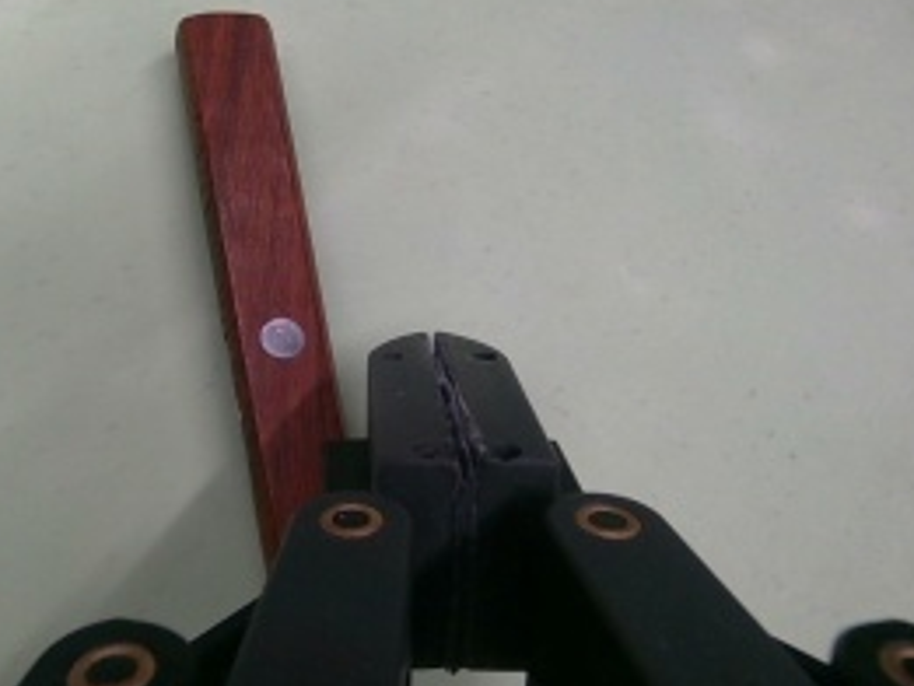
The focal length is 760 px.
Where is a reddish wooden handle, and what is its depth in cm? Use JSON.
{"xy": [225, 50], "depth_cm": 12.9}
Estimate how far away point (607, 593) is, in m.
0.060
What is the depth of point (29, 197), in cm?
12.1
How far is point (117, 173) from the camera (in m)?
0.125
